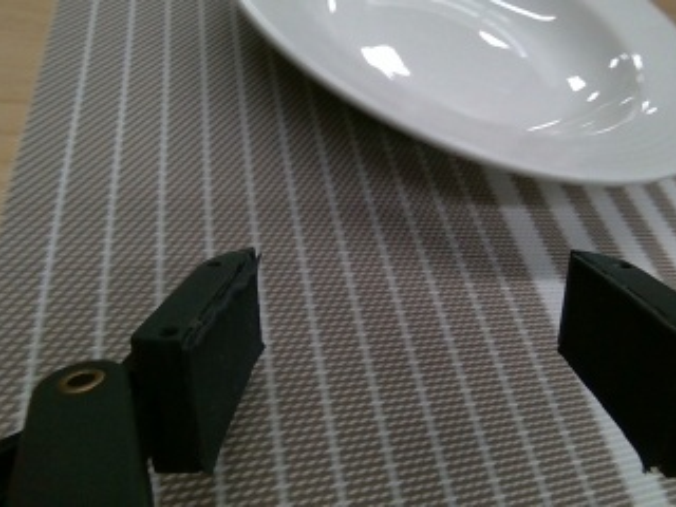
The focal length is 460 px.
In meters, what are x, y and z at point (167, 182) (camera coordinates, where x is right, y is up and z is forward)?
(-0.050, 0.021, 0.140)

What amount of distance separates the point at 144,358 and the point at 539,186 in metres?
0.158

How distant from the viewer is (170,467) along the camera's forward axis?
6.8 centimetres

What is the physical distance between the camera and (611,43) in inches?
7.96

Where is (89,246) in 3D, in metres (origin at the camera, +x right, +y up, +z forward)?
(-0.064, 0.002, 0.124)

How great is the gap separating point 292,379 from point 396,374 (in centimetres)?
2.7

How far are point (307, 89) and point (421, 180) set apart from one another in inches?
2.28

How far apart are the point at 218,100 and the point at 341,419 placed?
0.381 feet

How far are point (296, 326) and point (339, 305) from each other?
14mm

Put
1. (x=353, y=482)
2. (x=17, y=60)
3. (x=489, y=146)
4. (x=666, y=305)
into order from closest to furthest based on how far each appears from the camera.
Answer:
(x=666, y=305) < (x=353, y=482) < (x=489, y=146) < (x=17, y=60)

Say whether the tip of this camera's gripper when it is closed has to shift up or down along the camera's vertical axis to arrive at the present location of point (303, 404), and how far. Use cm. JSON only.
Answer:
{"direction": "down", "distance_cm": 3.0}

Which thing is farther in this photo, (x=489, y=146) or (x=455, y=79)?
(x=455, y=79)

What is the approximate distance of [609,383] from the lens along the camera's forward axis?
0.078 m

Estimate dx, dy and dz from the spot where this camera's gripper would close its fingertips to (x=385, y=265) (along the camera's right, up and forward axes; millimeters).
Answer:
(-4, 3, 28)

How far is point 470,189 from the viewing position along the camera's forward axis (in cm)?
16.6

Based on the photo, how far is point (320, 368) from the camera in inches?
4.62

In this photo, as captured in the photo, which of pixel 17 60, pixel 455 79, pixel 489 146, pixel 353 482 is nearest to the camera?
pixel 353 482

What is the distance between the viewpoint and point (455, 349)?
128 mm

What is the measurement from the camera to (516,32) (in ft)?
0.748

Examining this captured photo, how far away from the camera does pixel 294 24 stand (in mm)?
155

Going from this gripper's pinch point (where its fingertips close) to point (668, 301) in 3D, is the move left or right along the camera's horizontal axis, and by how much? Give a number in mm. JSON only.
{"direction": "right", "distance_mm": 35}

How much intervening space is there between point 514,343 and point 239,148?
107 mm

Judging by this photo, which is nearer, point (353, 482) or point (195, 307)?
point (195, 307)

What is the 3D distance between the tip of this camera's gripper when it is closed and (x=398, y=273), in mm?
27

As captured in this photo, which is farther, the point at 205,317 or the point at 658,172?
the point at 658,172

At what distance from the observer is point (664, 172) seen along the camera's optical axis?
0.134 metres

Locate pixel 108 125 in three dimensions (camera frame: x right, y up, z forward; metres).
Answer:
(-0.071, 0.040, 0.148)
